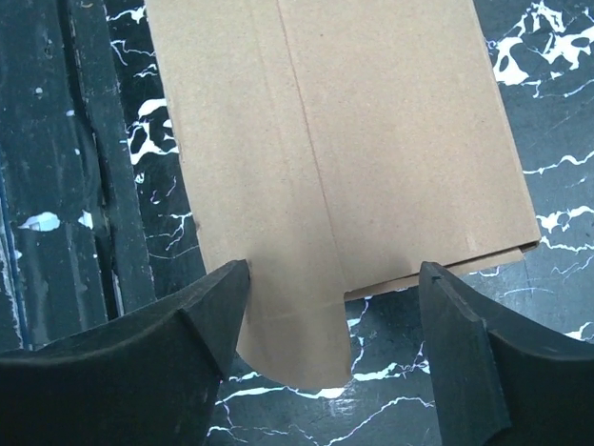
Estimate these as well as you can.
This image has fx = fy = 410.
Verify: TCP axis passes within 1.4 inches of the box @ (349, 162). Reply YES or NO.
YES
How far in front of the tool tip does the box @ (349, 162) sit along the gripper's axis, ignoring sideways offset (inches)?
1.7 inches
